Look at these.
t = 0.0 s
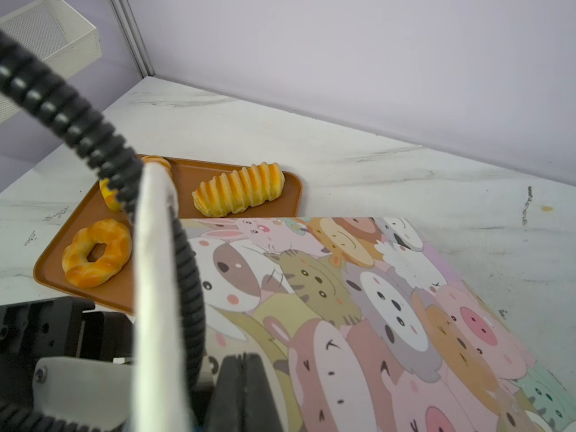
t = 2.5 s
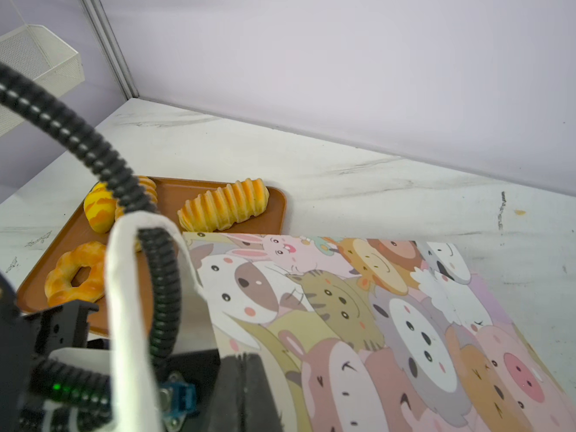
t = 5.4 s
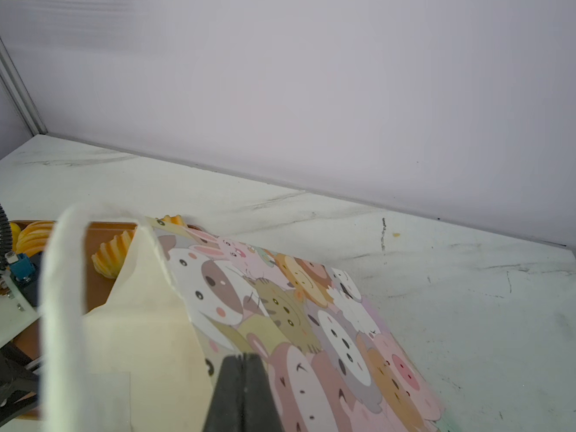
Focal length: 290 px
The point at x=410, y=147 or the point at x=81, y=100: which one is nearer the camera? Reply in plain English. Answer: Between the point at x=410, y=147 and the point at x=81, y=100, the one that comes first in depth is the point at x=410, y=147.
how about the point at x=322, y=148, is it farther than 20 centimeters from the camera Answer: Yes
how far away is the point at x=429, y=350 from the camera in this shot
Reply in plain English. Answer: The scene depth at the point at x=429, y=350 is 40.5 centimeters.
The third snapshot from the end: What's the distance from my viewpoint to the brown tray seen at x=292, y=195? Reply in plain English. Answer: Looking through the camera, the brown tray seen at x=292, y=195 is about 47.1 centimeters away.
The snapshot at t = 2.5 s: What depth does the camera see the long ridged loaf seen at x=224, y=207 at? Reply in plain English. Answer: The camera's distance to the long ridged loaf seen at x=224, y=207 comes out to 43.3 centimeters.
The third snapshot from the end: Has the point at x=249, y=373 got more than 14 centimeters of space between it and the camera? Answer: No
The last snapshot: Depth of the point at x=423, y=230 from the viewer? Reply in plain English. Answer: Along the camera's viewing axis, the point at x=423, y=230 is 53.6 centimeters out.
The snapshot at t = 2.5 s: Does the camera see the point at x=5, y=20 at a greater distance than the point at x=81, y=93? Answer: No
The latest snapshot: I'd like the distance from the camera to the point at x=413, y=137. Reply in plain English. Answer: The camera is separated from the point at x=413, y=137 by 49.6 centimeters.
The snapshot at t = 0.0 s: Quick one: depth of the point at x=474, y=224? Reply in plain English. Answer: Along the camera's viewing axis, the point at x=474, y=224 is 43.8 centimeters out.
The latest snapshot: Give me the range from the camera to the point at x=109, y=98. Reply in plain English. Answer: The camera is separated from the point at x=109, y=98 by 56.7 centimeters.
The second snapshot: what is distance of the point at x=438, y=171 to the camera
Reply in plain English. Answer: The scene depth at the point at x=438, y=171 is 51.2 centimeters.
